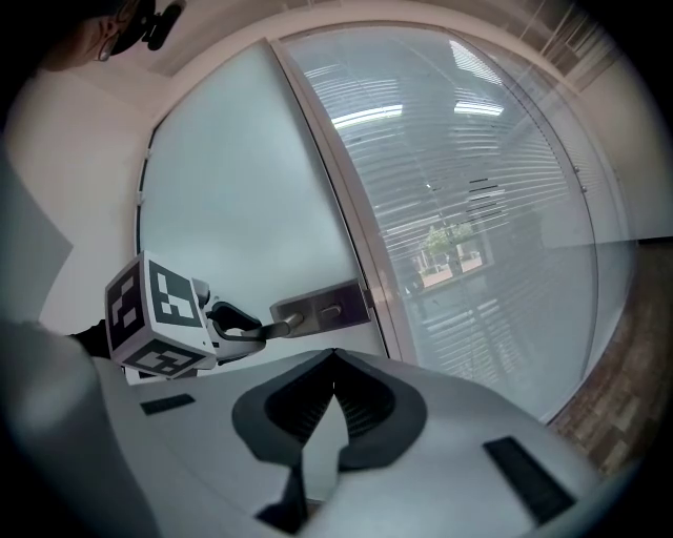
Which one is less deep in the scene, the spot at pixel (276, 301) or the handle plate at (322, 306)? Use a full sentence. The nearer to the camera, of the spot at pixel (276, 301) and the handle plate at (322, 306), is the handle plate at (322, 306).
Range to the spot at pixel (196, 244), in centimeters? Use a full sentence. The distance between the lens and the spot at pixel (196, 244) is 37.0cm.
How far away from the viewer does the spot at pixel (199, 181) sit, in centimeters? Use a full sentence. Looking through the camera, the spot at pixel (199, 181) is about 36.6cm away.
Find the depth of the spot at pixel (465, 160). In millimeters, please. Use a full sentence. From the lens, the spot at pixel (465, 160) is about 280mm away.
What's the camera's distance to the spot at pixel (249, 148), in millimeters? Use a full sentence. The spot at pixel (249, 148) appears at a camera distance of 342mm.
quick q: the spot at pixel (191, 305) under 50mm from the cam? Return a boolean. False
